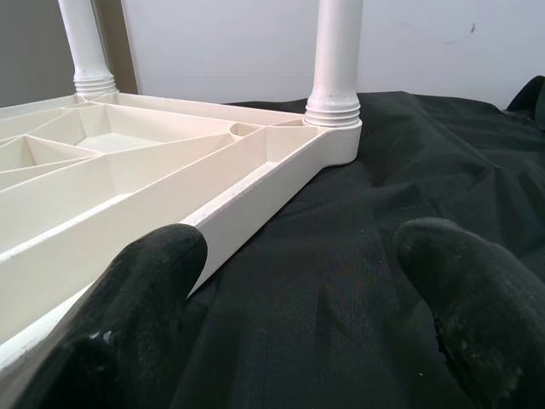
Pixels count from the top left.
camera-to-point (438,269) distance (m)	0.079
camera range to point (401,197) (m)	0.231
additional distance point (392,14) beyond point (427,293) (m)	0.366
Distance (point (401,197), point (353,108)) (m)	0.089
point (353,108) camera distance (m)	0.279
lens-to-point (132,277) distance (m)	0.068
